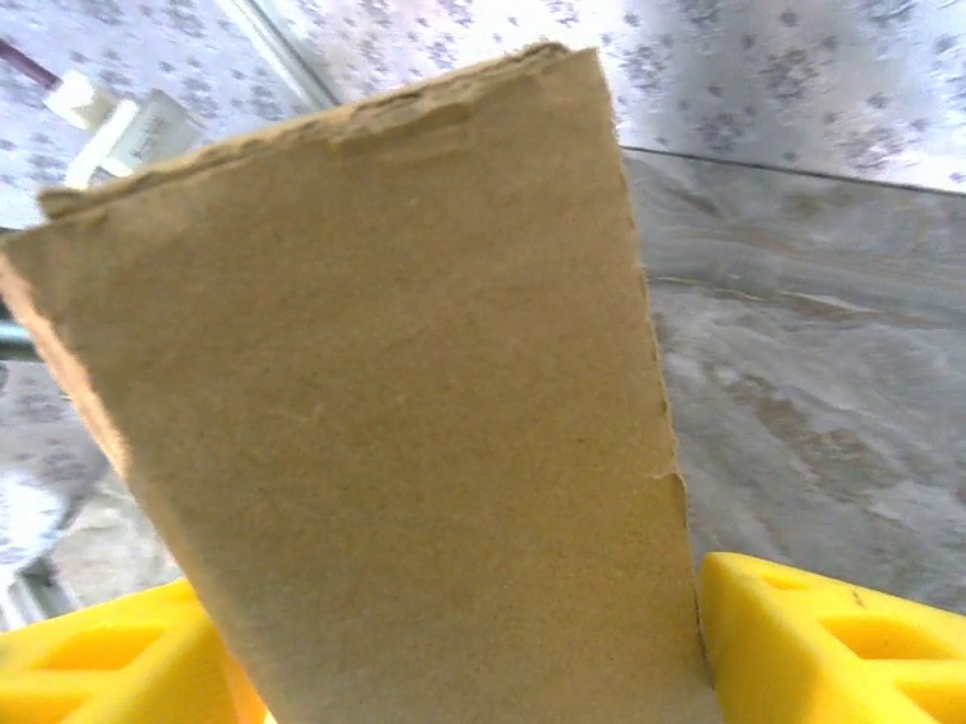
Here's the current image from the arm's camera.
the cardboard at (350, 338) from gripper fingertips: 57 millimeters
